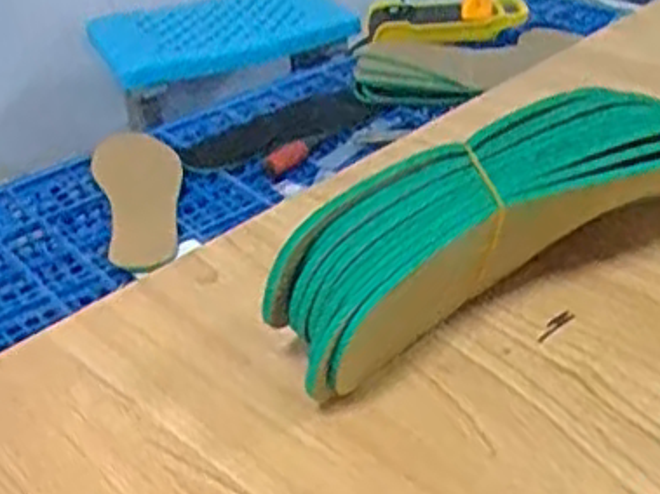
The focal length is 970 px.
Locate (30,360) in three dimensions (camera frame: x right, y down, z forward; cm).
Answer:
(-13.7, 5.2, 44.2)

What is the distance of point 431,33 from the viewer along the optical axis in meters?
1.205

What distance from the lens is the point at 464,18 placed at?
121.6 cm

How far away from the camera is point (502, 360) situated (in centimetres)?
42.3

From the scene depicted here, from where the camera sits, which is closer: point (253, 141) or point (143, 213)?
point (143, 213)

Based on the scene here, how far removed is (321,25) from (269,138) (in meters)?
0.415

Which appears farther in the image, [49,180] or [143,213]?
[49,180]

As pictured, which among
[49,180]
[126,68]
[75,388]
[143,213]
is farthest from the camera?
[126,68]

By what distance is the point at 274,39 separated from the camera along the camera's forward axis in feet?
4.761

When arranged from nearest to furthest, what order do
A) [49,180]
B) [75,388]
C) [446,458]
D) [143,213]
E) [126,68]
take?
[446,458] < [75,388] < [143,213] < [49,180] < [126,68]

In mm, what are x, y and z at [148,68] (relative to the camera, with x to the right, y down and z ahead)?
(-269, -266, 1440)

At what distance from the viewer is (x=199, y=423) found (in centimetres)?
39.9

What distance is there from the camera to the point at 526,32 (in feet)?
4.111

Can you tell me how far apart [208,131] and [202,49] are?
32.6cm

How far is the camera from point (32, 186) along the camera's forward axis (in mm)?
1040

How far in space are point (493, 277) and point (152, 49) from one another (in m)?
1.074

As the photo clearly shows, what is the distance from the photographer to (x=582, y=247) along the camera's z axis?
1.571ft

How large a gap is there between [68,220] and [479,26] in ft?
1.842

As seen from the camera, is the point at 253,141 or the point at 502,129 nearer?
the point at 502,129

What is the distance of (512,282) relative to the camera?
460 millimetres

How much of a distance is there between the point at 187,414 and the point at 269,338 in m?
0.054

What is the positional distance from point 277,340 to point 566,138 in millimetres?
159

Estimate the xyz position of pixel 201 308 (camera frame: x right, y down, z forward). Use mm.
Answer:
(-61, 29, 455)
